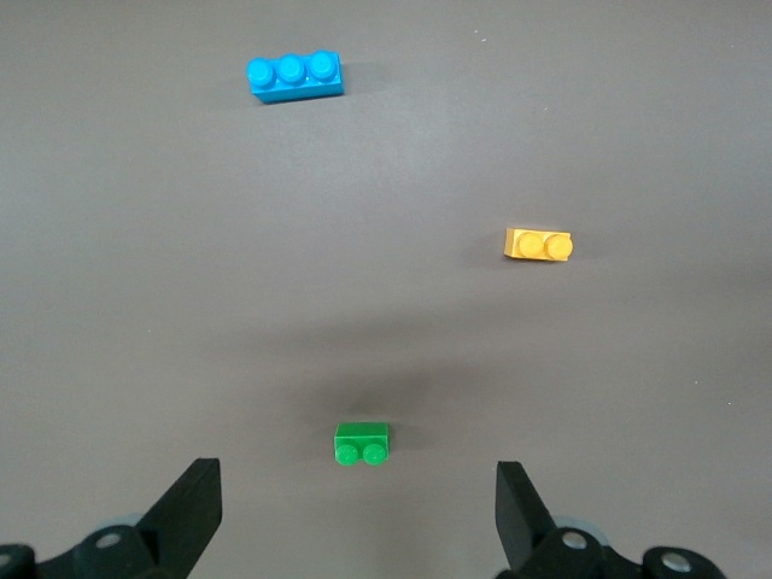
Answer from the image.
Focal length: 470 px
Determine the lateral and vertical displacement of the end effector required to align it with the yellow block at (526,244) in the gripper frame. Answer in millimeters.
right 156 mm and up 86 mm

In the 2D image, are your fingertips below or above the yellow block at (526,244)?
below

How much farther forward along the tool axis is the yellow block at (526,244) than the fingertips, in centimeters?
around 34.5 cm

